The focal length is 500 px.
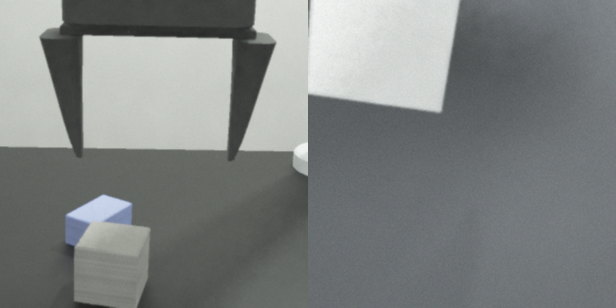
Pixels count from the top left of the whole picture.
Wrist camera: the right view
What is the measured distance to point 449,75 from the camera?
0.220 metres

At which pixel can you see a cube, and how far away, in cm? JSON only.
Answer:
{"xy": [381, 29], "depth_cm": 16.4}

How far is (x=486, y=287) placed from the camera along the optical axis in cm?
26.6

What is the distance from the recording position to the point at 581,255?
0.859 feet

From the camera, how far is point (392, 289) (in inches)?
10.33

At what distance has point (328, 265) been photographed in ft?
0.834

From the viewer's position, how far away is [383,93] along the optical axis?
17.3 centimetres

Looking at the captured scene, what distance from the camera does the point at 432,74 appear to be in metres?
0.171
